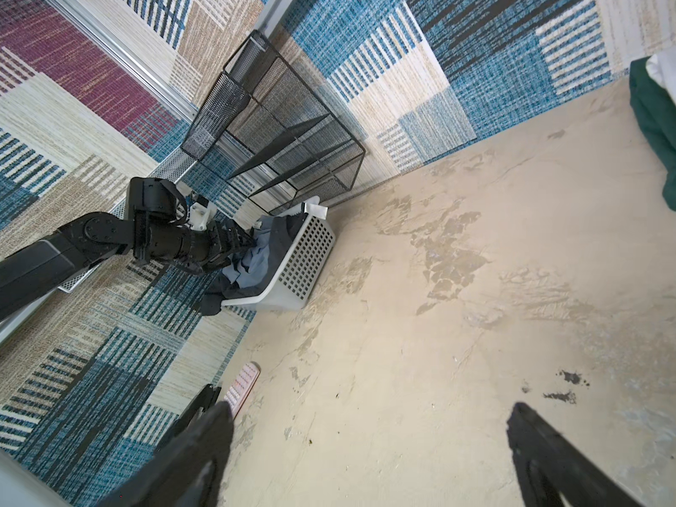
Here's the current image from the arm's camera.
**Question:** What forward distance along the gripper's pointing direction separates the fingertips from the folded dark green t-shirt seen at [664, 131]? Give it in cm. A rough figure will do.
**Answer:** Roughly 24 cm.

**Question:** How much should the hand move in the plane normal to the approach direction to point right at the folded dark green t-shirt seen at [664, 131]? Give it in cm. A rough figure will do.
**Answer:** The alignment correction needed for the folded dark green t-shirt seen at [664, 131] in the gripper's own frame is 29 cm to the right and 6 cm up.

